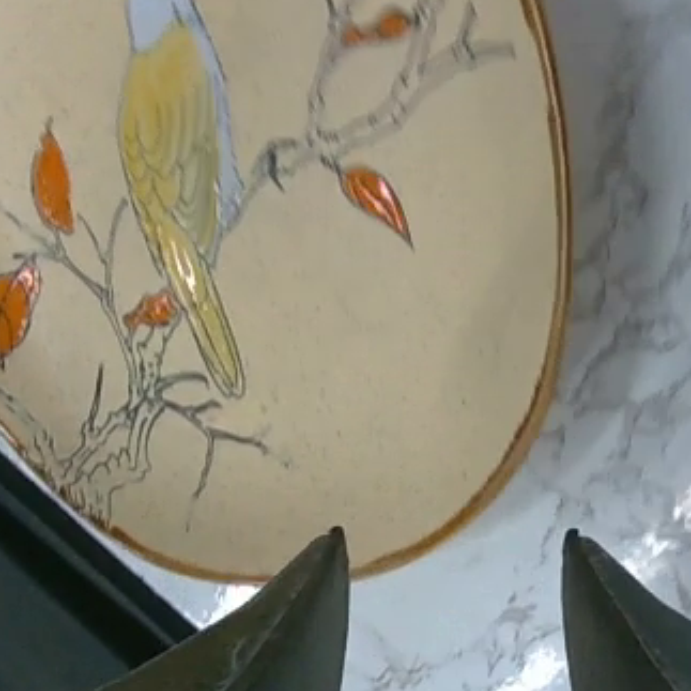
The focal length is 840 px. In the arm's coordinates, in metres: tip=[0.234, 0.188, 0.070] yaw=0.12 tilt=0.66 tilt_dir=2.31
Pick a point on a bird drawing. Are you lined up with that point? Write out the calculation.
Bird drawing: at (178, 155)
Going straight down, the gripper lands at: (562, 449)
Offset right in the image ≈ -0.103 m
Offset up in the image ≈ 0.068 m
Image right, in the arm's axes = (cos(yaw), sin(yaw)) = (cos(0.12), sin(0.12)) = (0.993, 0.120)
Image up, in the arm's axes = (-sin(yaw), cos(yaw)) = (-0.120, 0.993)
Move = offset right * image right + offset up * image up = -0.103 * (0.993, 0.120) + 0.068 * (-0.120, 0.993) = (-0.110, 0.055) m
New position = tip + move = (0.234, 0.188) + (-0.110, 0.055) = (0.124, 0.243) m
Length of the move = sqrt((-0.110)^2 + 0.055^2) = 0.123 m
Lined up (within 0.02 m)? 0.123 >= 0.02, so no
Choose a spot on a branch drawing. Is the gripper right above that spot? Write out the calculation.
Branch drawing: at (88, 465)
Going straight down, the gripper lands at: (562, 449)
Offset right in the image ≈ -0.137 m
Offset up in the image ≈ -0.018 m
Image right, in the arm's axes = (cos(yaw), sin(yaw)) = (cos(0.12), sin(0.12)) = (0.993, 0.120)
Image up, in the arm's axes = (-sin(yaw), cos(yaw)) = (-0.120, 0.993)
Move = offset right * image right + offset up * image up = -0.137 * (0.993, 0.120) + (-0.018) * (-0.120, 0.993) = (-0.134, -0.034) m
New position = tip + move = (0.234, 0.188) + (-0.134, -0.034) = (0.100, 0.154) m
Length of the move = sqrt((-0.134)^2 + (-0.034)^2) = 0.138 m
Lined up (within 0.02 m)? 0.138 >= 0.02, so no
